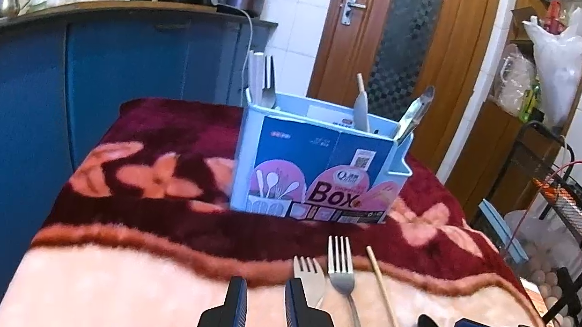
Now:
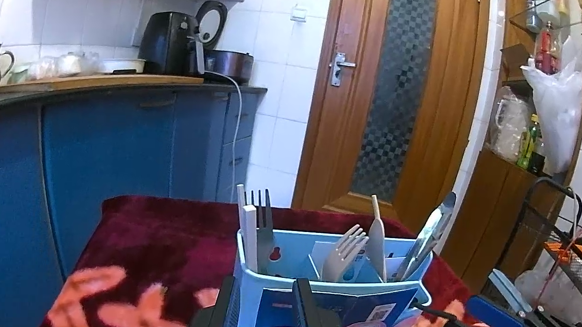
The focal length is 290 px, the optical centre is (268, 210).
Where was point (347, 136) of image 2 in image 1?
[354, 73]
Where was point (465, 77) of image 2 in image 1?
[474, 31]
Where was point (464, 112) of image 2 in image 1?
[471, 64]
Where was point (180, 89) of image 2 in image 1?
[195, 14]
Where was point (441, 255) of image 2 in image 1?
hidden
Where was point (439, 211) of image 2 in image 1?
[420, 102]
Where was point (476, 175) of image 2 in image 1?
[478, 123]
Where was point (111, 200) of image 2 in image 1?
[129, 102]
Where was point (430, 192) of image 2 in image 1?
[432, 135]
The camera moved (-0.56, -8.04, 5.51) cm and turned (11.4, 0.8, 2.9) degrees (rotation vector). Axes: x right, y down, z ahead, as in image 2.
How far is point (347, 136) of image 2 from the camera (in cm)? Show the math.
In image 1: (354, 73)
Lens distortion: too large to triangulate
Depth: about 143.1 cm
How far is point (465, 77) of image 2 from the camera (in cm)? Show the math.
In image 1: (474, 31)
Lens distortion: too large to triangulate
Depth: about 112.2 cm
